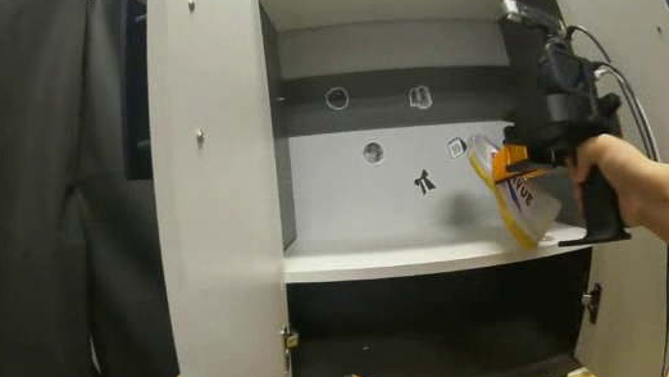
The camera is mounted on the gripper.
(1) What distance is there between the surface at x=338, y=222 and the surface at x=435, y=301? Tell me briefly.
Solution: Best guess: 23.2 centimeters.
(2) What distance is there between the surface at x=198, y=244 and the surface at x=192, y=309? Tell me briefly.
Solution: Best guess: 4.8 centimeters.
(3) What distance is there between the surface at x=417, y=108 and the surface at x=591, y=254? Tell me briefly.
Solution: Best guess: 39.8 centimeters.
